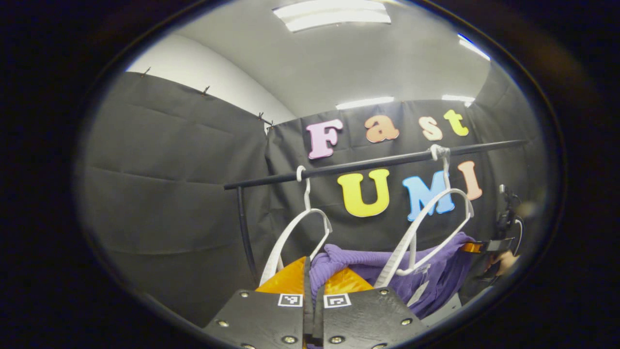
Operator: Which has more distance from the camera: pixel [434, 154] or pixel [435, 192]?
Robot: pixel [435, 192]
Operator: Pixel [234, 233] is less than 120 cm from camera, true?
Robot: yes
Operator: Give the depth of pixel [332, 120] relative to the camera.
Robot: 115.4 cm
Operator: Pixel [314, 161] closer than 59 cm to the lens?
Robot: no
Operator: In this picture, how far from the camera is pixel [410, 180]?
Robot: 83.8 cm
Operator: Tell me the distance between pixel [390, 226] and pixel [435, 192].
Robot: 39.0 cm
